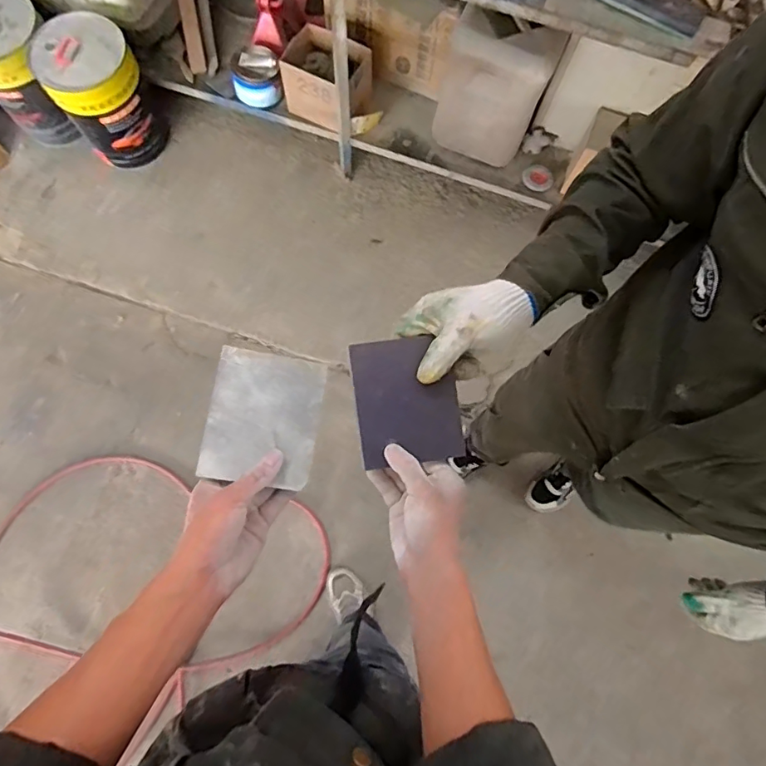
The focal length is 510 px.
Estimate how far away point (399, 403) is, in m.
0.474
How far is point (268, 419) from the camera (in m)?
0.459
